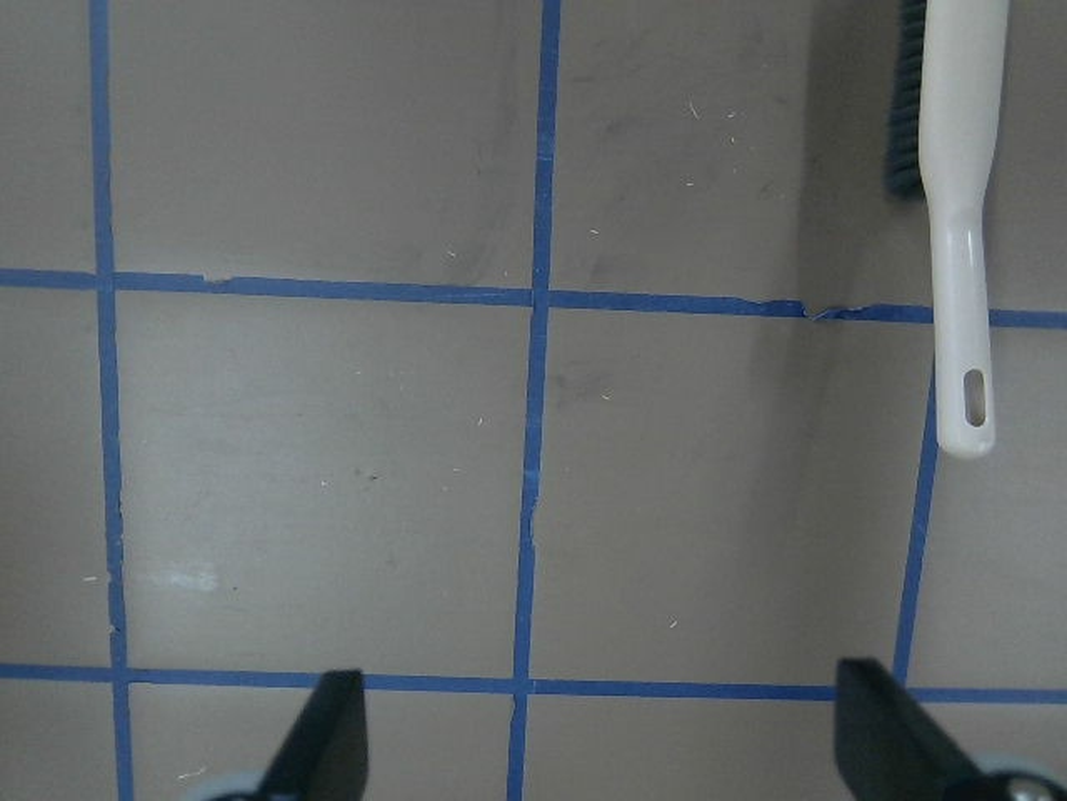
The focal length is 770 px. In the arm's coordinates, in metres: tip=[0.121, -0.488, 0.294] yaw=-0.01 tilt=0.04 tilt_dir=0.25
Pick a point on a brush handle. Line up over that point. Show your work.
Brush handle: pixel (964, 37)
Going straight down, the gripper lands at: (543, 454)
Gap right in the picture ≈ 0.208 m
Gap up in the picture ≈ 0.210 m
Picture right, in the arm's axes = (cos(yaw), sin(yaw)) = (cos(-0.01), sin(-0.01)) = (1.000, -0.010)
Picture up, in the arm's axes = (-sin(yaw), cos(yaw)) = (0.010, 1.000)
Move = gap right × picture right + gap up × picture up = 0.208 × (1.000, -0.010) + 0.210 × (0.010, 1.000) = (0.210, 0.208) m
Goal = tip + move = (0.121, -0.488) + (0.210, 0.208) = (0.331, -0.280) m
Distance to move = √(0.210² + 0.208²) = 0.296 m
Lined up already (within 0.02 m)? 0.296 ≥ 0.02, so no
